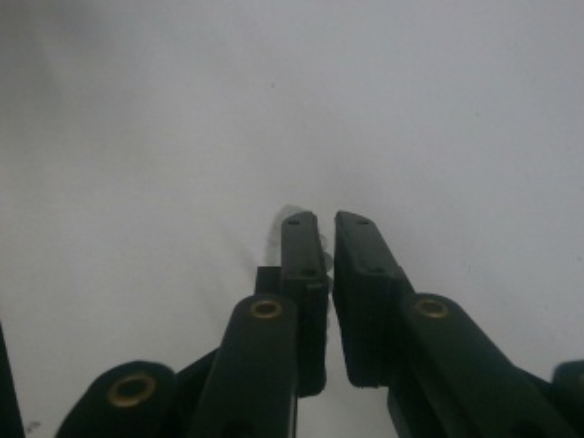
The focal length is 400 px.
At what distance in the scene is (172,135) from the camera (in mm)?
201

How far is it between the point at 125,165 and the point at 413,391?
0.17 m

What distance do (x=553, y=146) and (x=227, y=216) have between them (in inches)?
6.84

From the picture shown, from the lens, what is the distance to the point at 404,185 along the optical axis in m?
0.20

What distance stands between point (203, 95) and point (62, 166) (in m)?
0.08

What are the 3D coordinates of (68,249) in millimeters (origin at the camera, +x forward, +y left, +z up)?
(176, 101, -14)

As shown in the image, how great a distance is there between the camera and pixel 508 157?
206 mm

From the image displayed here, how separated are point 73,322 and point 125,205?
0.06 meters

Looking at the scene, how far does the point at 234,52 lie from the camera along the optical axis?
0.22 meters

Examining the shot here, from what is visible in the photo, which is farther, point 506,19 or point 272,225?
point 506,19

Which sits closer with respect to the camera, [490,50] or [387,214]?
[387,214]

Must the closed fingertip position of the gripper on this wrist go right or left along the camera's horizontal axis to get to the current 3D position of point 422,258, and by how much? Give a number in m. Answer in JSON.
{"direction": "right", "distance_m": 0.054}

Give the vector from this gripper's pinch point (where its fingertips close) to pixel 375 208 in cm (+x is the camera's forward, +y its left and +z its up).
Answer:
(7.9, -3.4, 1.1)

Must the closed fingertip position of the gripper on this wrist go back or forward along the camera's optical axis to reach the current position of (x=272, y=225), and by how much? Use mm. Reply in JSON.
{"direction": "forward", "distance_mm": 74}

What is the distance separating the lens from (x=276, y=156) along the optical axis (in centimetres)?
20.0

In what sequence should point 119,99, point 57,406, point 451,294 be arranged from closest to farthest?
1. point 57,406
2. point 451,294
3. point 119,99

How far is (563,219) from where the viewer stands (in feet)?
0.64

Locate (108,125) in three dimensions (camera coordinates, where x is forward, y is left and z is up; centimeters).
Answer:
(20.1, 9.4, 4.8)

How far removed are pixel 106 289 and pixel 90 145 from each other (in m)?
0.07

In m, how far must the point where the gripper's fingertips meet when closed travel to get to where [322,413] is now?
0.09

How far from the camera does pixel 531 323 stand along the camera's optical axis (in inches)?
6.92

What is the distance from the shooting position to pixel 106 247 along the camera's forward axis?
0.18 m

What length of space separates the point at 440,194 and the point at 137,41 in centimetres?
18.5

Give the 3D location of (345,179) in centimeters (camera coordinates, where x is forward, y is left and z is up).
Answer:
(19.7, -2.6, 1.9)

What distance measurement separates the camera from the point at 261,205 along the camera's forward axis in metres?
0.19

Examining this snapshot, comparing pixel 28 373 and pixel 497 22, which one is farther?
pixel 497 22

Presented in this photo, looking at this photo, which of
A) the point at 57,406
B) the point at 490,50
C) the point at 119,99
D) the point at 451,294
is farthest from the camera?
the point at 490,50
